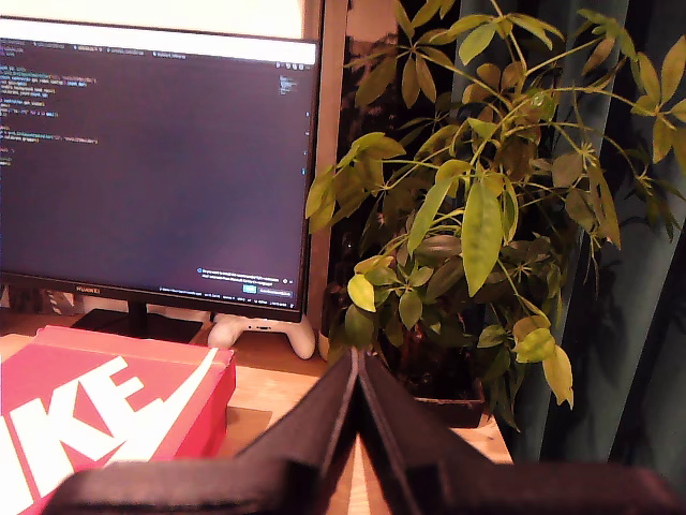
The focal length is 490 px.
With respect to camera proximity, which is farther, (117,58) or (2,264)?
(2,264)

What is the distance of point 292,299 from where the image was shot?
1.960ft

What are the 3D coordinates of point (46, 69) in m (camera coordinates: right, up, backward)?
(-0.349, 0.217, -0.564)

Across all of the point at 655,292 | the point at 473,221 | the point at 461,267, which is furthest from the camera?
the point at 655,292

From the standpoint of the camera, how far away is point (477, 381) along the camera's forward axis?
64.3cm

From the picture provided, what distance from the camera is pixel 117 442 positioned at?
0.398m

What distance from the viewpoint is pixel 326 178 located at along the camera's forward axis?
560 mm

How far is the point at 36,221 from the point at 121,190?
125mm

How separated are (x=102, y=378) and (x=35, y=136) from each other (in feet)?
1.035

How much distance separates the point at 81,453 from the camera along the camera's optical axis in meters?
0.383

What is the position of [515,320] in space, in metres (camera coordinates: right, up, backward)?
(0.187, -0.071, -0.552)

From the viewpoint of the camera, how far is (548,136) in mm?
592

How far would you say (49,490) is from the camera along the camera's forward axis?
1.137 ft

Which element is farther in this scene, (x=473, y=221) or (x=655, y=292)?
(x=655, y=292)

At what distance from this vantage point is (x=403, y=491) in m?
0.074

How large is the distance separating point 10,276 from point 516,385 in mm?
656

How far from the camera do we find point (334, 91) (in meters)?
0.577

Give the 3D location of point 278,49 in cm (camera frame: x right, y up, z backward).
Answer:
(-7.7, 22.4, -52.7)

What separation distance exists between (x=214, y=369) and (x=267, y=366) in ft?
0.676

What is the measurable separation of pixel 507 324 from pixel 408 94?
319 mm

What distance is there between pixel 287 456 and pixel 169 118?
0.553 meters

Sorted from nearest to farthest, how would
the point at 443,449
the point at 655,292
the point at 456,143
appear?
the point at 443,449, the point at 456,143, the point at 655,292

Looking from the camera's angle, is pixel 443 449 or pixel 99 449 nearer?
pixel 443 449
